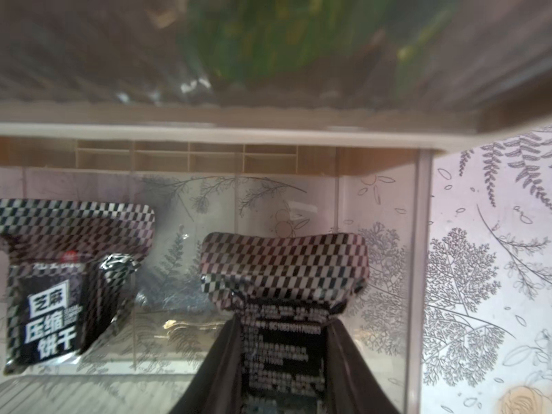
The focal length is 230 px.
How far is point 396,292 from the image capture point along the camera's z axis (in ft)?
0.467

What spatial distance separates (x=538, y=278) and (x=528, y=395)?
0.069 metres

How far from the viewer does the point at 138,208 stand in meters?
0.119

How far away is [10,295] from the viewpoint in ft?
0.298

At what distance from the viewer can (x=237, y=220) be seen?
0.139 m

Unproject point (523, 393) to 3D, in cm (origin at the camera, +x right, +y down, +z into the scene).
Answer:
(15.6, 11.0, 14.4)

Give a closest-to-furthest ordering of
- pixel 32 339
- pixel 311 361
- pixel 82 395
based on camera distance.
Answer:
pixel 311 361, pixel 32 339, pixel 82 395

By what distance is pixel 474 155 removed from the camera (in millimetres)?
144

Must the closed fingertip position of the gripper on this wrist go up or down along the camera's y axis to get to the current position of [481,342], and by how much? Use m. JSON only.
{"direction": "down", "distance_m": 0.030}

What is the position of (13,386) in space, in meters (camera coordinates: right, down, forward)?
(-0.148, 0.095, 0.136)

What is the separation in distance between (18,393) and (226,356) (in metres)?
0.162

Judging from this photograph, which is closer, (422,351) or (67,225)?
(67,225)

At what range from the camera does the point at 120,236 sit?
0.381 ft

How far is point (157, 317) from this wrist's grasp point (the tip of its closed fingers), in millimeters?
84

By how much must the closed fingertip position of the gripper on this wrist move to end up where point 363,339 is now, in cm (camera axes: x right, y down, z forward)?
(5.1, 2.6, 4.6)

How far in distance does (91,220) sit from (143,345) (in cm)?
7.4

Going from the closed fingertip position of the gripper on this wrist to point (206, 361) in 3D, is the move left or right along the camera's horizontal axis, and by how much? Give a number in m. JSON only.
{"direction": "left", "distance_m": 0.022}

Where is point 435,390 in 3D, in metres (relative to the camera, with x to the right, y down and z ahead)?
(0.099, 0.106, 0.143)

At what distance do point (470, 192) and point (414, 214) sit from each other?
0.127 ft

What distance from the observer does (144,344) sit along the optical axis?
138 millimetres

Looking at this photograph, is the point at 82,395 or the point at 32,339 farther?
the point at 82,395

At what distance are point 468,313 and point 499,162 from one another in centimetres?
9.2

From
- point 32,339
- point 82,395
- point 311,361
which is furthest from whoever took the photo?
point 82,395

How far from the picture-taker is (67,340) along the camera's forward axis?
96mm

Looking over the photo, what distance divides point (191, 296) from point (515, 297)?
202 mm

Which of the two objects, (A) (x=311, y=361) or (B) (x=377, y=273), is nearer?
(A) (x=311, y=361)

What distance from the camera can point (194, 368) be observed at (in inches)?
5.44
